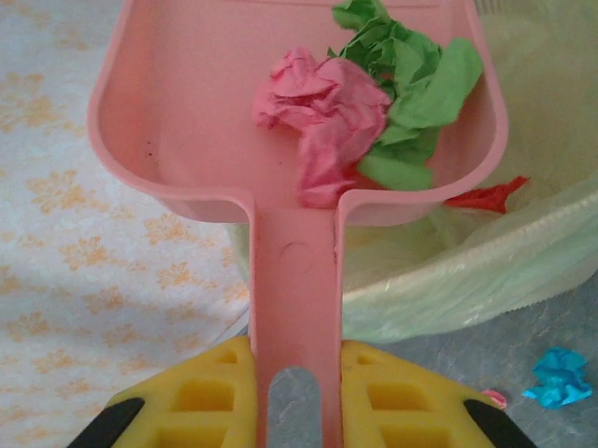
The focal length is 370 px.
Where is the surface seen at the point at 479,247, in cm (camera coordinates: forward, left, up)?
(15.2, -7.4, -1.1)

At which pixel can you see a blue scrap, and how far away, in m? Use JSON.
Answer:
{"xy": [560, 378], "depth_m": 0.342}

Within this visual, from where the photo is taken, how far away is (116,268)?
462mm

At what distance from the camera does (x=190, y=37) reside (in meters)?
0.15

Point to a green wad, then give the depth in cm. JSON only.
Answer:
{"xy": [411, 78], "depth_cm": 13.2}

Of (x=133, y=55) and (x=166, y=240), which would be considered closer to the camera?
(x=133, y=55)

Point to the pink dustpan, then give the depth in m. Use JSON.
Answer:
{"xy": [188, 84], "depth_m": 0.149}

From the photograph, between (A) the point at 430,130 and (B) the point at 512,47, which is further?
(B) the point at 512,47

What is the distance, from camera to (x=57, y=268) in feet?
1.39

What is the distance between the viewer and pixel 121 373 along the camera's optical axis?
2.032ft

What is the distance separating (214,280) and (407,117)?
48.3 centimetres

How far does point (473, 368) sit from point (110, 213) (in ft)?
1.44

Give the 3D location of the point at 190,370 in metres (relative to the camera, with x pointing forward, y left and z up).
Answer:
(0.074, 0.023, -0.030)

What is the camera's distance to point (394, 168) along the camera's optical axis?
134 millimetres

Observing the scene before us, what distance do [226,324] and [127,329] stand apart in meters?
0.17

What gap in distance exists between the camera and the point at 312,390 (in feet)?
1.68

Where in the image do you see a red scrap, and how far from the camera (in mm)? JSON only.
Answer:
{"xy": [486, 195], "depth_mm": 343}

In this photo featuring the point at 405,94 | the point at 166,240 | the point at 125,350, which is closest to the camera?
the point at 405,94

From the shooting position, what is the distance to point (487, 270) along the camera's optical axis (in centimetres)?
15.6

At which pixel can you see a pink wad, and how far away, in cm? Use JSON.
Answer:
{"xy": [322, 112], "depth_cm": 12.9}

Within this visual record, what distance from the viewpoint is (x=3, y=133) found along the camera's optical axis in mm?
310

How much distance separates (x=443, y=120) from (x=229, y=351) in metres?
0.10
